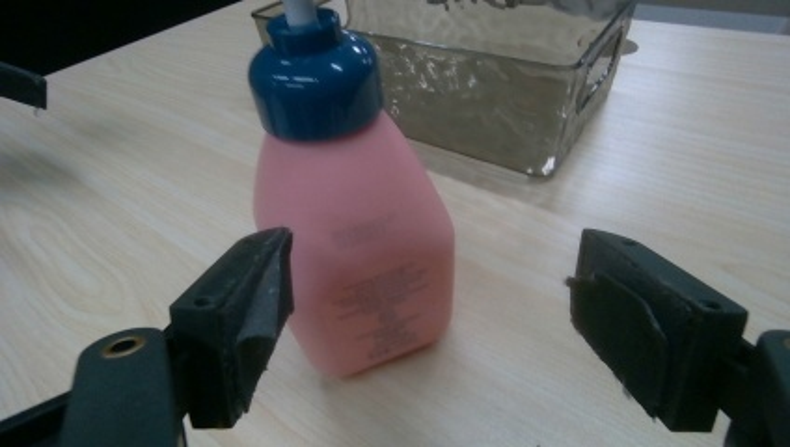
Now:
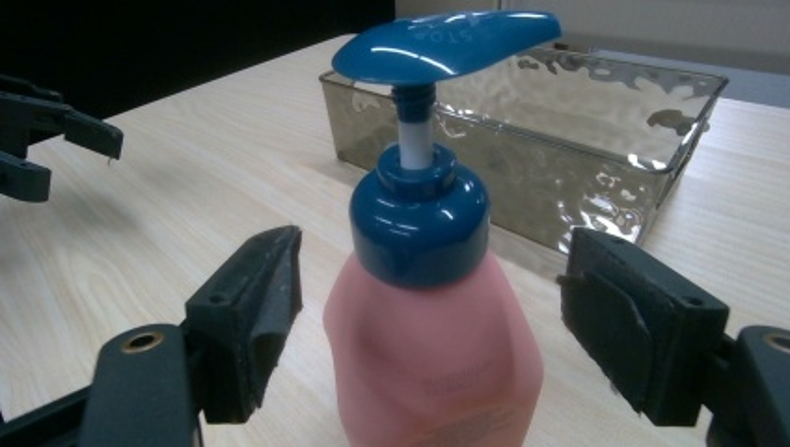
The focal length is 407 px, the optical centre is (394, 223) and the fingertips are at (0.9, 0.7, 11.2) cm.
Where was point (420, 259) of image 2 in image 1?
[313, 111]
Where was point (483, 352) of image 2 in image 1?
[386, 206]
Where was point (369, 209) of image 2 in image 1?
[267, 71]
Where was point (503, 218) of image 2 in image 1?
[441, 139]
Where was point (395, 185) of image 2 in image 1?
[285, 41]
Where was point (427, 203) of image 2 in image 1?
[317, 57]
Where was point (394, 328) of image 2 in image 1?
[303, 186]
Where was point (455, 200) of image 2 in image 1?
[342, 54]
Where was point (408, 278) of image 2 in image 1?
[305, 131]
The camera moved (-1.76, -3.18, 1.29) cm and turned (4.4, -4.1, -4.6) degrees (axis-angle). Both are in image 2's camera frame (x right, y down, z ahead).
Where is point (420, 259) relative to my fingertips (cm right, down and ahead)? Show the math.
In image 1: (313, 111)
Lens distortion: small
Without the rotation = (313, 111) rotated by (-4.4, 4.1, 4.6) degrees = (352, 140)
Shift in y = 140 − 259 = -119 px
Pixels from centre = 140 − 223 = -83 px
Depth = (focal length × move down − pixels from centre × move ahead) ÷ shift = (407 × (-3.18) − (-83) × 1.29) ÷ (-119) = (-1294.26 − (-107.07)) ÷ (-119) = -1187.19 ÷ (-119) = 10.0 cm
Right of the camera = (x − centre x) × depth ÷ focal length = (420 − 394) × 10.0 ÷ 407 = 0.6 cm
Down from the camera = (y − centre y) × depth ÷ focal length = (259 − 223) × 10.0 ÷ 407 = 0.9 cm
Offset = (right, down, depth) − fingertips = (0.6, 0.9, 10.0) − (0.9, 0.7, 11.2) = (-0.3, 0.2, -1.2) cm
If I closed now, would that point be between the fingertips? yes
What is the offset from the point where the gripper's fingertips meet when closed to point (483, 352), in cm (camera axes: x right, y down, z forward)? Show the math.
In image 1: (386, 206)
Lens distortion: small
Without the rotation = (386, 206) rotated by (-4.4, 4.1, 4.6) degrees = (415, 238)
Shift in y = 238 − 352 = -114 px
Pixels from centre = 238 − 223 = 15 px
Depth = (focal length × move down − pixels from centre × move ahead) ÷ shift = (407 × (-3.18) − 15 × 1.29) ÷ (-114) = (-1294.26 − 19.35) ÷ (-114) = -1313.61 ÷ (-114) = 11.5 cm
Right of the camera = (x − centre x) × depth ÷ focal length = (483 − 394) × 11.5 ÷ 407 = 2.5 cm
Down from the camera = (y − centre y) × depth ÷ focal length = (352 − 223) × 11.5 ÷ 407 = 3.6 cm
Offset = (right, down, depth) − fingertips = (2.5, 3.6, 11.5) − (0.9, 0.7, 11.2) = (1.6, 2.9, 0.3) cm
If I closed now, would that point be between the fingertips? no
